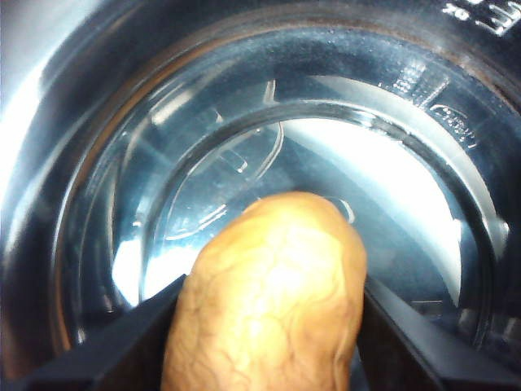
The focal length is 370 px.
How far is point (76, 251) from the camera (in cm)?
14.0
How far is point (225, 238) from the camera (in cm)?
8.6
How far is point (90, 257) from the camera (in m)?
0.14
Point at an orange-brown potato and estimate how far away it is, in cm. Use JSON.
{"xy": [273, 301], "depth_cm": 7.6}
